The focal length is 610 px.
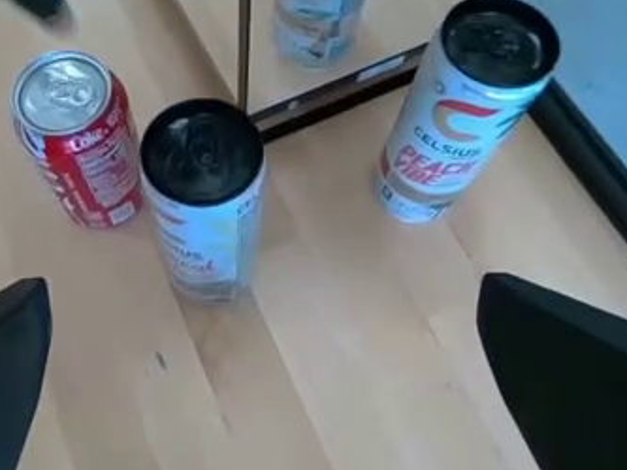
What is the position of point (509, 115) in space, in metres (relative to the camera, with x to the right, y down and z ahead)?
(0.092, -0.058, 0.314)

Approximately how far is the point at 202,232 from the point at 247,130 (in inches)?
1.98

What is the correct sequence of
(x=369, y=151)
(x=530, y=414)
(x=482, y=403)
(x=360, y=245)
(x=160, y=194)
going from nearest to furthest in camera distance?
(x=530, y=414) → (x=160, y=194) → (x=482, y=403) → (x=360, y=245) → (x=369, y=151)

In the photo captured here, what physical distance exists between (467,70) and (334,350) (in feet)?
0.616

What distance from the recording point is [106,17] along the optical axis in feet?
1.557

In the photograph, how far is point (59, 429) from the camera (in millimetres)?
356

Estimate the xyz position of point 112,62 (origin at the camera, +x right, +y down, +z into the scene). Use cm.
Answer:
(-15.7, -13.5, 45.8)

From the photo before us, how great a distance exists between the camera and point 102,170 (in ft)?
1.087

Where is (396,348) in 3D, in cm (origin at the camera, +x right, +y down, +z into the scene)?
(4.9, 7.0, 40.1)

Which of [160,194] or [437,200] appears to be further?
[437,200]

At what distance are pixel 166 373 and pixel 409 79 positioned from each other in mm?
279

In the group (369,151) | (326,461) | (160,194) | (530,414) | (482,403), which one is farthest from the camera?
(369,151)

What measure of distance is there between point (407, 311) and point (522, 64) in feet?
0.566

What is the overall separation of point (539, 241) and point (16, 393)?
0.401 meters

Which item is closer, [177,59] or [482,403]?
[482,403]

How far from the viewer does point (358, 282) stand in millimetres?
414

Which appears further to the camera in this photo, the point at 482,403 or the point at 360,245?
the point at 360,245

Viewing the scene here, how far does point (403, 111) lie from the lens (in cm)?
35.6

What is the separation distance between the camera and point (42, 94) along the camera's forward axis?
30.2cm

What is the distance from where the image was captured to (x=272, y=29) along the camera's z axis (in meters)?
0.430

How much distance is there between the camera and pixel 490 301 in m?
0.112

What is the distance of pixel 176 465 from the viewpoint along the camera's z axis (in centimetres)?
35.8

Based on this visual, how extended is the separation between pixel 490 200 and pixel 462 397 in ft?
0.448
